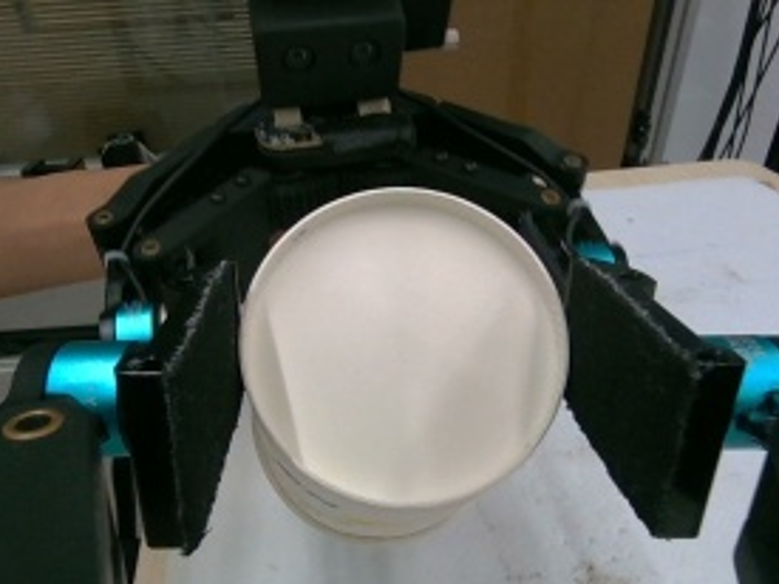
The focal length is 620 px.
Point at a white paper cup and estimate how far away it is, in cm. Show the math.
Location: (406, 321)
Edge pixels: (248, 387), (564, 332)
Apparent size = √((564 - 248)² + (387 - 332)²) = 321 px
True size ≈ 5.1 cm
Distance = focal length × true size / apparent size = 620 × 5.1 / 321 = 9.9 cm
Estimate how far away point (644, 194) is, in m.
0.563
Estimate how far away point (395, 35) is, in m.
0.179
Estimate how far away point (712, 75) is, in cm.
173.5
